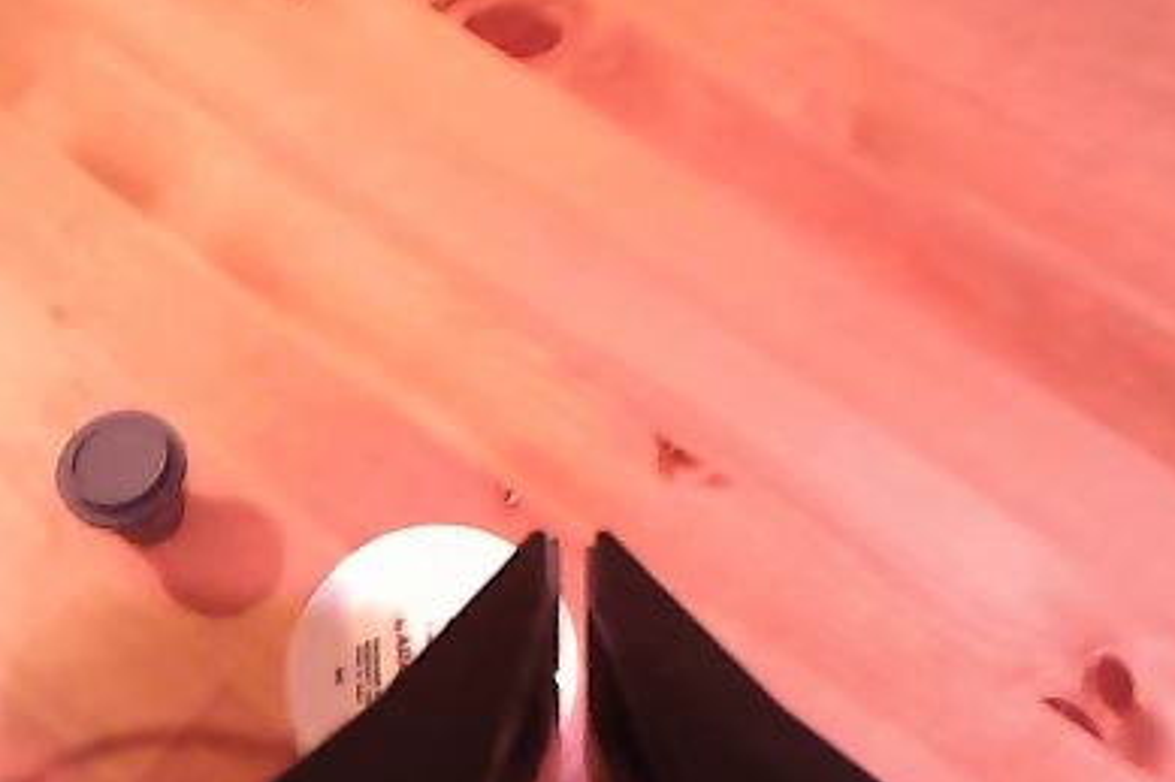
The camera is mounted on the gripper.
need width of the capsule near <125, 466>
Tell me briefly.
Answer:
3.6 cm wide.
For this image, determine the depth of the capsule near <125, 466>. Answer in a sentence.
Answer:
It's roughly 39.9 cm from the lens.
